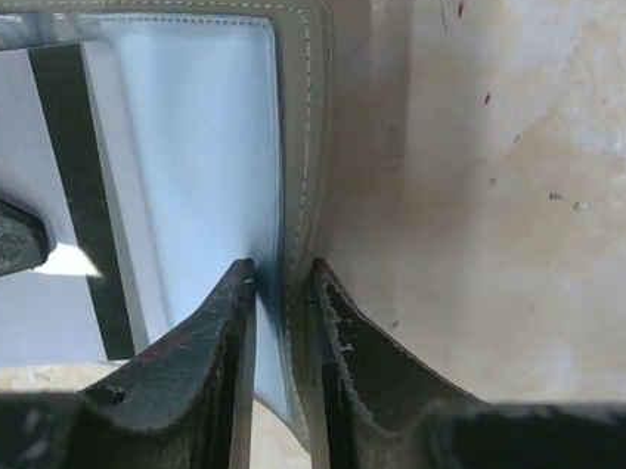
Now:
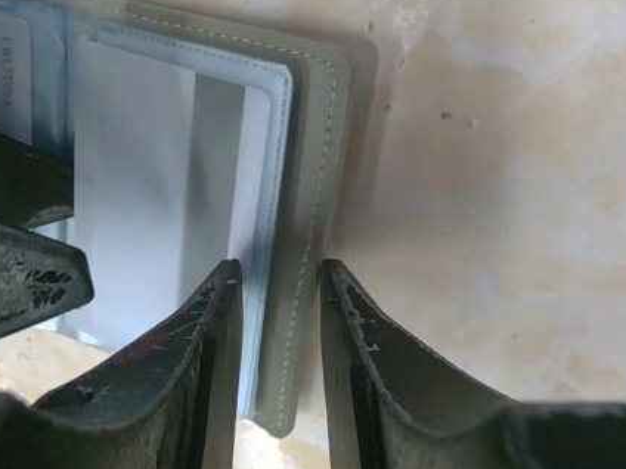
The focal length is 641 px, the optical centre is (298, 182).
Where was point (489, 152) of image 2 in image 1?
[592, 236]
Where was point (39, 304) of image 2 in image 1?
moved
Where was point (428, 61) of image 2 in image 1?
[544, 140]
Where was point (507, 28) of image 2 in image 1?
out of view
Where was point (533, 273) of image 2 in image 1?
[616, 354]
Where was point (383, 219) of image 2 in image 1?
[467, 287]
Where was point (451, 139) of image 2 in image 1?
[554, 219]
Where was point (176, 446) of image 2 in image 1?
on the gripper
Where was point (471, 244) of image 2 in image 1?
[557, 320]
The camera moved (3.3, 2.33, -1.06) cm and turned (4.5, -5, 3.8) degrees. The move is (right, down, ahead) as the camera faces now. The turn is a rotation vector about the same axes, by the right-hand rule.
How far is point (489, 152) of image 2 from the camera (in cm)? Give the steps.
In image 1: (592, 236)
Lens distortion: small
With the camera's turn undone = (592, 236) rotated by (-4.5, 5, -3.8) degrees = (671, 268)
Disparity in x = 671 - 489 = 182 px
Pixels from centre = 671 - 298 = 373 px
Depth = (focal length * move right - pixels from centre * move ahead) / disparity = (641 * 3.3 - 373 * (-1.06)) / 182 = (2115.3 - (-395.38)) / 182 = 2510.68 / 182 = 13.8 cm
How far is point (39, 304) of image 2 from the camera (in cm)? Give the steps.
In image 1: it moved, so can't triangulate
Estimated depth ≈ 13.2 cm
